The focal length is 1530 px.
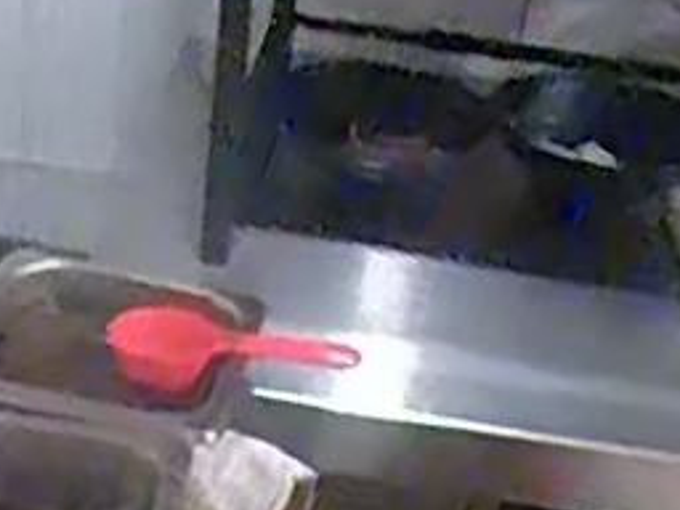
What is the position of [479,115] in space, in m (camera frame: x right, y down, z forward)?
(0.113, -0.113, 1.271)

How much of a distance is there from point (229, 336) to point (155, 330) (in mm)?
54

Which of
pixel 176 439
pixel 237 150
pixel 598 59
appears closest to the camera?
pixel 176 439

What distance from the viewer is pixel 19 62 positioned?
155.4 cm

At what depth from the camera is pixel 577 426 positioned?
1.045m

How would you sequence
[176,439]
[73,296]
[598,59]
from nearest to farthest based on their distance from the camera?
[176,439], [73,296], [598,59]

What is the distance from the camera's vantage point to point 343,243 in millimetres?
1233

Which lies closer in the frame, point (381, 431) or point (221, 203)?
point (381, 431)

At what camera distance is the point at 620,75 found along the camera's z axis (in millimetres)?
1450

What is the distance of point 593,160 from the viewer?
1.222 meters

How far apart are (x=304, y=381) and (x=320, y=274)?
28.7 centimetres

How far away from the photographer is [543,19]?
135.5cm

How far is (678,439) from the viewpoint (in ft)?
3.478

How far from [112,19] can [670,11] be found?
0.533 meters

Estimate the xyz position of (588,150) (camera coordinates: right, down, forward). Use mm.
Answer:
(192, -81, 1214)

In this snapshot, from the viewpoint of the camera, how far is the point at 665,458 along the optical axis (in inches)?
39.57

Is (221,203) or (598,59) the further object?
(598,59)

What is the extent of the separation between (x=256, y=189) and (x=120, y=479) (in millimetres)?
457

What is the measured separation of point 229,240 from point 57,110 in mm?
336

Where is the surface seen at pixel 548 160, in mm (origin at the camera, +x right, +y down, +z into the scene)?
(166, -75, 1247)

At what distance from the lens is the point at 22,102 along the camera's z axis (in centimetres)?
156.3

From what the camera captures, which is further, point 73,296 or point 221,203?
point 221,203

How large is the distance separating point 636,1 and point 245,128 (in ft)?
1.115
